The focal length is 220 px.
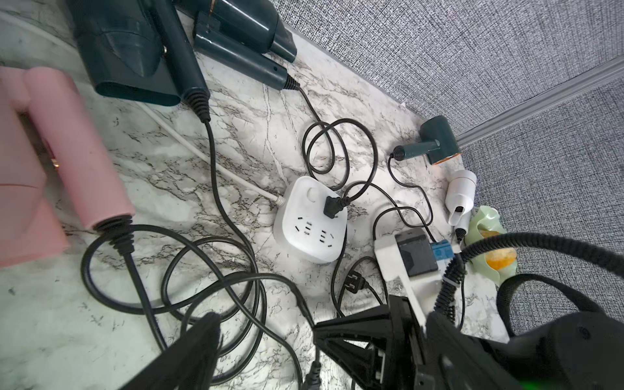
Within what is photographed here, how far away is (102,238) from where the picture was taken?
16.8 centimetres

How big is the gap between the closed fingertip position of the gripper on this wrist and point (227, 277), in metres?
0.163

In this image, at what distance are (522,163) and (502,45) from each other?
0.374 m

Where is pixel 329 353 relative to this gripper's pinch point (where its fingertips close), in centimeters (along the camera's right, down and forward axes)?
(1.0, 8.8, 11.3)

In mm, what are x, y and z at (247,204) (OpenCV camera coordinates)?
(-87, 7, 267)

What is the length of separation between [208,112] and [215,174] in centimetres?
6.7

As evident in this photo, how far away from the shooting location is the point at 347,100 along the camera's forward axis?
0.454 metres

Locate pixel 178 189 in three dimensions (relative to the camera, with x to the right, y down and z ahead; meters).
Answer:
(-0.146, -0.009, 0.227)

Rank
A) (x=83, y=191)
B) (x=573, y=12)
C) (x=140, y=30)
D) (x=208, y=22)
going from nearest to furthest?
(x=83, y=191), (x=140, y=30), (x=208, y=22), (x=573, y=12)

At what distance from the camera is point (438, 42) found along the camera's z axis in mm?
503

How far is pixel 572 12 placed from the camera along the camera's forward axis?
463 mm

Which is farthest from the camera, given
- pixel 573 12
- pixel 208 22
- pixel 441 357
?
pixel 573 12

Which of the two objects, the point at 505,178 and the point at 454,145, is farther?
the point at 505,178

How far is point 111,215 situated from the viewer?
17.0 centimetres

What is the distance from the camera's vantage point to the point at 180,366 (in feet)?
0.231

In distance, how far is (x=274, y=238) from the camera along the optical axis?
27.6 cm

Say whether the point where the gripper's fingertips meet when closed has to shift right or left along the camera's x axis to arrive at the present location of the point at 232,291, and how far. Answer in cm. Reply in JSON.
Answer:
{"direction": "left", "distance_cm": 8.6}

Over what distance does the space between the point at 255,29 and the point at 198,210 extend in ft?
0.777

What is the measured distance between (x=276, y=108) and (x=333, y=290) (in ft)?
0.869

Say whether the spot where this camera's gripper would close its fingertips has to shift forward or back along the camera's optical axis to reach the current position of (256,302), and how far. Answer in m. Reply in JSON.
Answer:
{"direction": "forward", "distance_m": 0.142}

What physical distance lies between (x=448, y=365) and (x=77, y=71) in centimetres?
33.5

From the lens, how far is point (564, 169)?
2.075 feet

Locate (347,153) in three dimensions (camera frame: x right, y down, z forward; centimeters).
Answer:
(5.5, -7.9, 41.0)

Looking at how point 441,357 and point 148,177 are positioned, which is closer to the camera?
point 441,357

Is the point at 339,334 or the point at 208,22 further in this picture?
the point at 208,22

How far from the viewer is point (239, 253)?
247 mm

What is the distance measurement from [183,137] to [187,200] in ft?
0.225
